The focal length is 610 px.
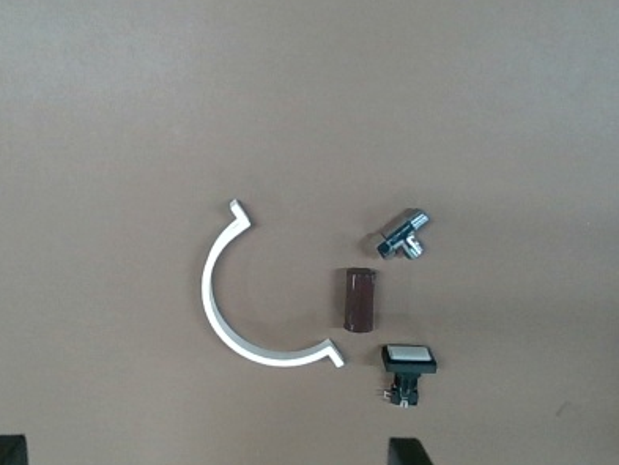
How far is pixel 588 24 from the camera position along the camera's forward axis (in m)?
0.60

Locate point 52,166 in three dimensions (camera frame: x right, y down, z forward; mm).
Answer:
(-260, -67, 596)

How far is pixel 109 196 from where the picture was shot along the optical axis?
0.60 m

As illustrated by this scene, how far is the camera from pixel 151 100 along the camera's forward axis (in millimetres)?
590

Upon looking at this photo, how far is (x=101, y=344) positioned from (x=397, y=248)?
12.84 inches

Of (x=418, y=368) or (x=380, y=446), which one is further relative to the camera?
(x=380, y=446)

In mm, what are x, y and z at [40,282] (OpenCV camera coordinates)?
(-284, 53, 617)

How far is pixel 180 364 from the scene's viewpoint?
2.110ft

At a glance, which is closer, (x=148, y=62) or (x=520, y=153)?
(x=148, y=62)

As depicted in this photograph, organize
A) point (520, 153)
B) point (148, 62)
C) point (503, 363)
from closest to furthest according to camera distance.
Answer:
point (148, 62) → point (520, 153) → point (503, 363)

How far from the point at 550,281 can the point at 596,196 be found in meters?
0.10

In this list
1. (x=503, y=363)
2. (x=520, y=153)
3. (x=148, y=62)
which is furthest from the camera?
(x=503, y=363)

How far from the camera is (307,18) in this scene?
1.922ft

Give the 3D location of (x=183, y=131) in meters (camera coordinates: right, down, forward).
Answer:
(-0.125, -0.100, 0.598)

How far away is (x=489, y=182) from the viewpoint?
0.63 meters

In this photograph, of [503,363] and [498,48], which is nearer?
[498,48]

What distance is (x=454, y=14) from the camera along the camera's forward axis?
0.59m

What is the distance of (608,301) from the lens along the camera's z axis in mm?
657

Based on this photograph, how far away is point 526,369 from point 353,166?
0.934 ft

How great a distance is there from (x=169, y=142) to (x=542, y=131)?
1.200 ft

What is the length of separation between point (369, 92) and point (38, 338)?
429mm

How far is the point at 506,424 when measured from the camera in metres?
0.68

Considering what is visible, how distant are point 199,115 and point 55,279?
0.23 metres
